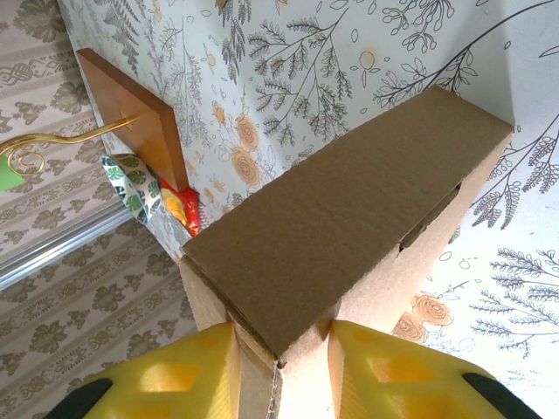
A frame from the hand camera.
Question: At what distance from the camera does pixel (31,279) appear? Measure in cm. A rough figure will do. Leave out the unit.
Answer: 77

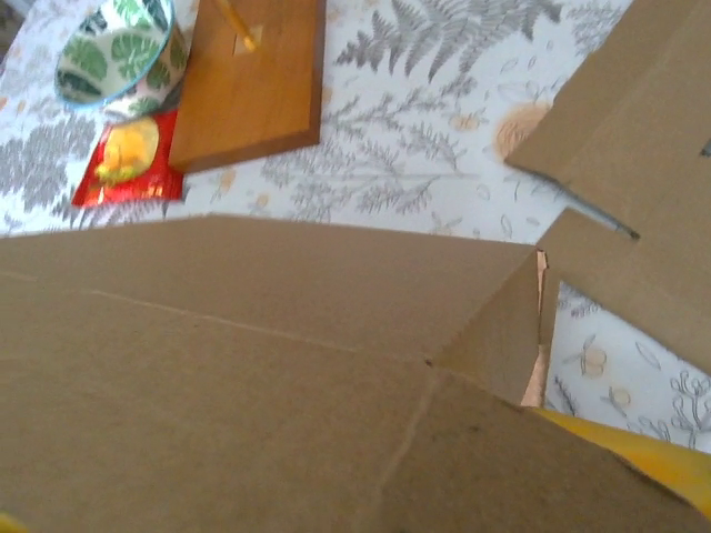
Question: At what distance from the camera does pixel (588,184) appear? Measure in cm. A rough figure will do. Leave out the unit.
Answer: 22

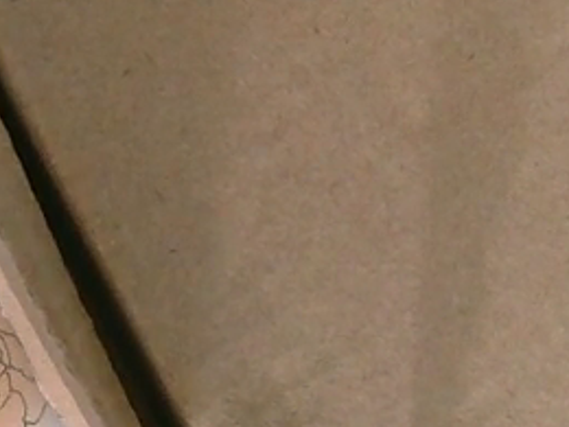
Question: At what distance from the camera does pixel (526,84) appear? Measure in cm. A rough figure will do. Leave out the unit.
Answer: 11

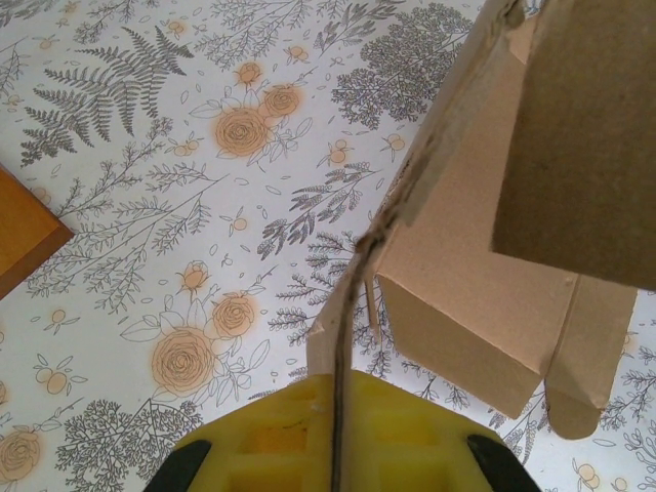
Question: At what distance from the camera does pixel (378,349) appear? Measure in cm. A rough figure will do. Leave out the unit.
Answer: 26

